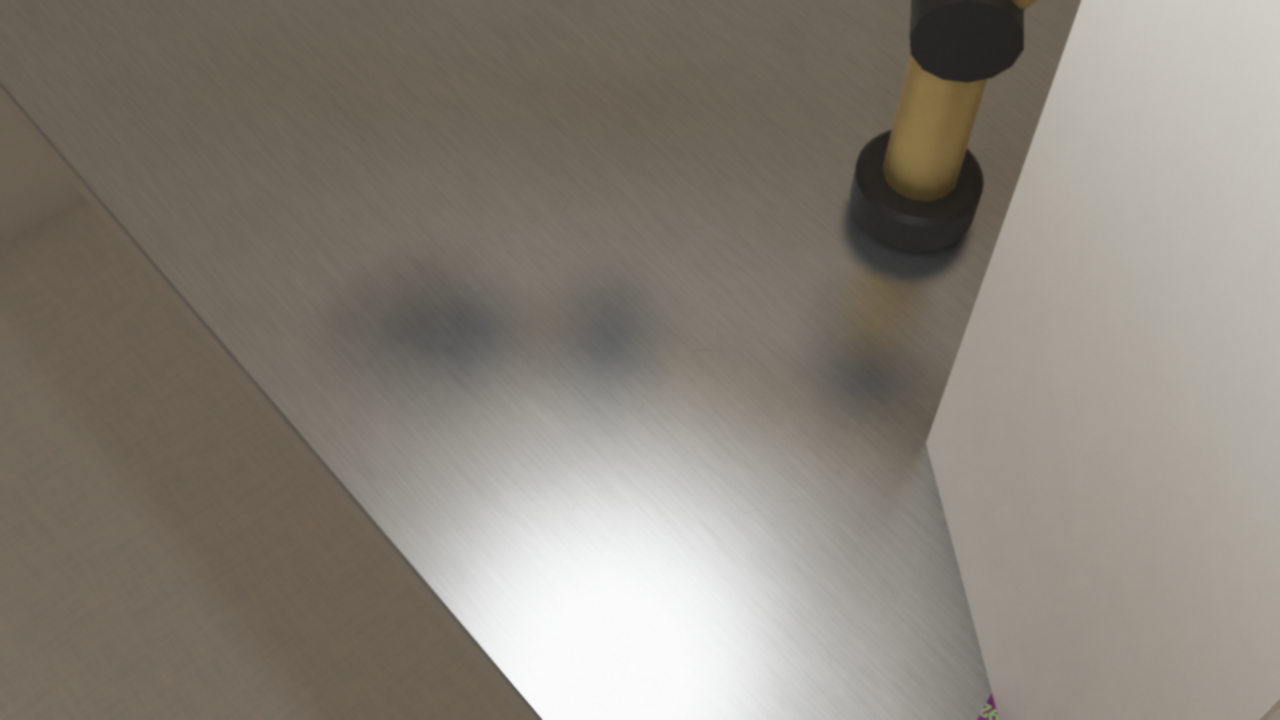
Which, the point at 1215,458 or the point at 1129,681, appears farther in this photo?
the point at 1129,681

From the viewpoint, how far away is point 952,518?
97.8 centimetres

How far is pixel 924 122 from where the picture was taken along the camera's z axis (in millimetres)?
1022

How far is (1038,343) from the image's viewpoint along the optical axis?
2.622ft

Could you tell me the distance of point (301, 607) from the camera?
6.384 feet

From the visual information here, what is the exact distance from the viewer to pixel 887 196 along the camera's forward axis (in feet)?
3.55

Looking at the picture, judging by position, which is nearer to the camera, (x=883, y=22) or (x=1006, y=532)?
(x=1006, y=532)

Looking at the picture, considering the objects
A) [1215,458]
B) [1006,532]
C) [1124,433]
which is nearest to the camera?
[1215,458]

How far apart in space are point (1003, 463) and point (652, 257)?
314mm

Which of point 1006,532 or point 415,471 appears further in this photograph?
point 415,471

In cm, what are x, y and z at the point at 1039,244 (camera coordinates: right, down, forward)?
(19.1, -5.5, 78.5)

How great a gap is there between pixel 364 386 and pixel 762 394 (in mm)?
251

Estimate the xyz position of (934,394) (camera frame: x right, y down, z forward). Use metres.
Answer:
(0.187, 0.022, 1.040)

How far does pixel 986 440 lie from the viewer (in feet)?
2.94

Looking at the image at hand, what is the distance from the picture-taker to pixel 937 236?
1.09 m

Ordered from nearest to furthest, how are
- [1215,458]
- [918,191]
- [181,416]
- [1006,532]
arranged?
[1215,458], [1006,532], [918,191], [181,416]

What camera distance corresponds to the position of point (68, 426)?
6.794ft

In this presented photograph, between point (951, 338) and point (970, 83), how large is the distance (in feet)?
0.56

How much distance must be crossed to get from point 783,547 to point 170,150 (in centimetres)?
50.6

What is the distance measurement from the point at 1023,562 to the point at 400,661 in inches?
46.76

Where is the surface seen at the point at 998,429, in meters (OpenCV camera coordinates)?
(0.191, 0.037, 0.874)

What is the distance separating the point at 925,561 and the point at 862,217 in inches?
9.86

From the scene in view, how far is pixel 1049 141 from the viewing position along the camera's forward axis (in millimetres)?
758
